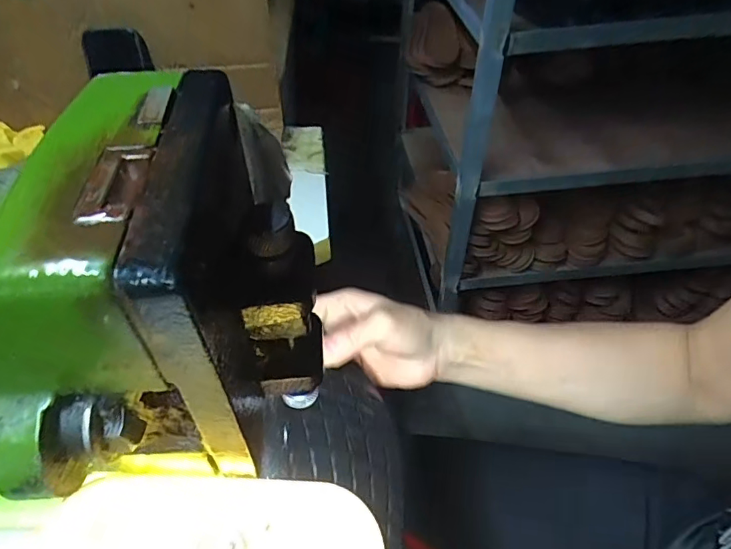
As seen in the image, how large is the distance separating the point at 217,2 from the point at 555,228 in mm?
738

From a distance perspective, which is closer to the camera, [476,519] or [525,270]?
[476,519]

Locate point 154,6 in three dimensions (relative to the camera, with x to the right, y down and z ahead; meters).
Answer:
(-0.313, -0.396, 0.727)

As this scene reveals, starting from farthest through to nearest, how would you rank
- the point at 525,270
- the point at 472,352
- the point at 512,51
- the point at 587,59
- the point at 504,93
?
1. the point at 525,270
2. the point at 504,93
3. the point at 587,59
4. the point at 512,51
5. the point at 472,352

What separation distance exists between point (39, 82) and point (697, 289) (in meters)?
1.434

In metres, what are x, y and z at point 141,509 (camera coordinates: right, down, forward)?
(-0.052, 0.055, 0.112)

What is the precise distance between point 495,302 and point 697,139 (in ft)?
1.624

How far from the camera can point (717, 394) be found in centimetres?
37.7

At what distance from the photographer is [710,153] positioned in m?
0.865

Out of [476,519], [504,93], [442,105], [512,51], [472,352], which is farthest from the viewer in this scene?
[442,105]

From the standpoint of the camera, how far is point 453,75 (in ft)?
3.687

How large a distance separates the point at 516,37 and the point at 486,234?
0.396 meters

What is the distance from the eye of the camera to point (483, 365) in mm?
391

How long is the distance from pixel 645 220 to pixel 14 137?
1165 millimetres

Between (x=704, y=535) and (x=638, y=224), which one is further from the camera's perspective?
(x=638, y=224)

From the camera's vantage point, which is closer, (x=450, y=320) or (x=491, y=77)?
(x=450, y=320)

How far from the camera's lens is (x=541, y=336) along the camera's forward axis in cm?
39.7

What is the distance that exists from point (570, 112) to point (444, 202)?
29.4 centimetres

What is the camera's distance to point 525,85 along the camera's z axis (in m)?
0.947

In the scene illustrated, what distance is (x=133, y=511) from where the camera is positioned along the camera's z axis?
0.111m

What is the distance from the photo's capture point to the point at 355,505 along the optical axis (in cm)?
12.8

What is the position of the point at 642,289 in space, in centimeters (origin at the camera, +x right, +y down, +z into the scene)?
(63.5, 3.6, 119.3)

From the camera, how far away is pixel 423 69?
1189 millimetres
